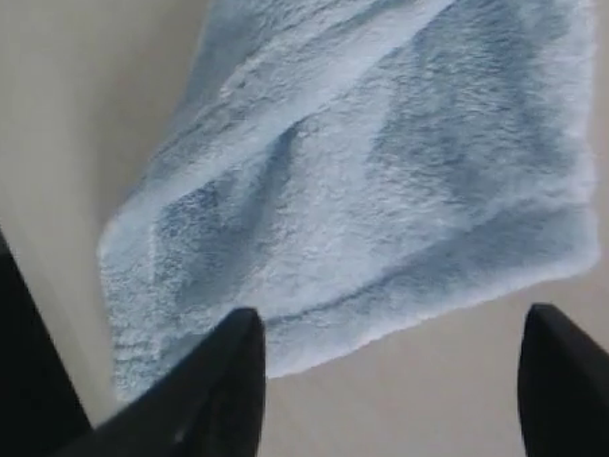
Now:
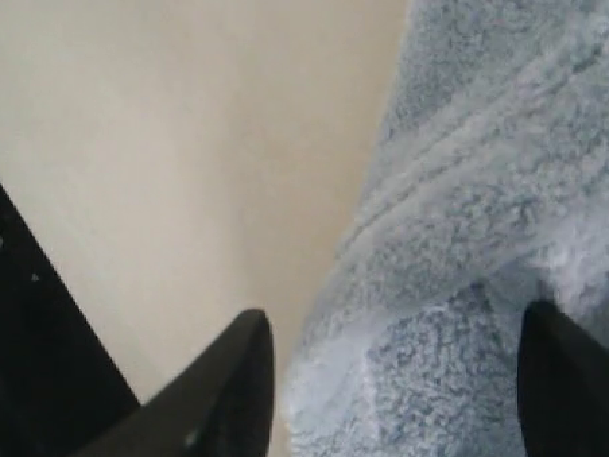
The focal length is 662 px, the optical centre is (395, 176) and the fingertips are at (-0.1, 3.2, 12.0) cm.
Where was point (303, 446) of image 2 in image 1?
[107, 275]
